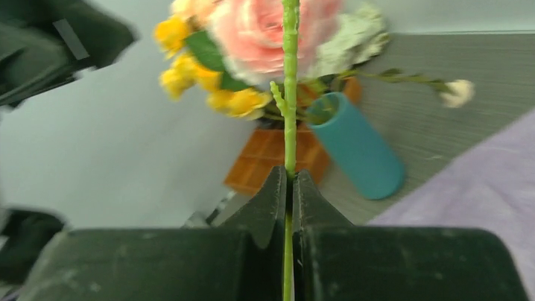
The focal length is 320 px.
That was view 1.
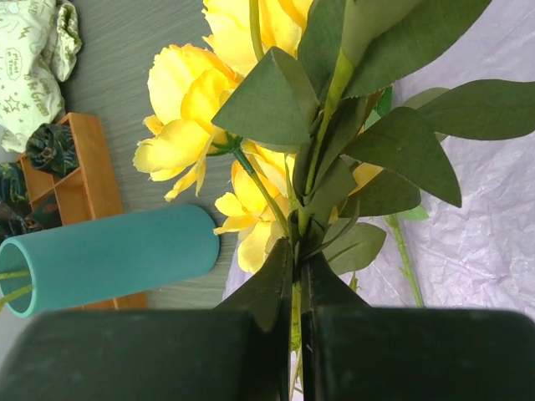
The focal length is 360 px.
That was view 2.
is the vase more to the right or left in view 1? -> Right
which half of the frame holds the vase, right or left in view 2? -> Left
